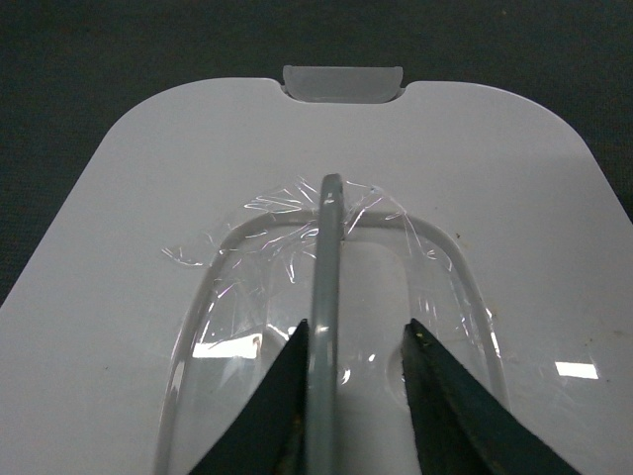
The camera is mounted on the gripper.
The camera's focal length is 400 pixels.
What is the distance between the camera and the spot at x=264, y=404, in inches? Its depth is about 2.7 inches.
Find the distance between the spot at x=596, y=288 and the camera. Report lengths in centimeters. It's roughly 12.5 centimeters from the lens.
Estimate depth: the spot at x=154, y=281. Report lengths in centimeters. 13.2 centimeters, roughly.
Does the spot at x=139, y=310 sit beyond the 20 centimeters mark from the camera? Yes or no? no
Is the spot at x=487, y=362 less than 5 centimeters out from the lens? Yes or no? no
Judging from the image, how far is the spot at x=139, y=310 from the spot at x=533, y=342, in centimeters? About 12.0 centimeters, straight-line.
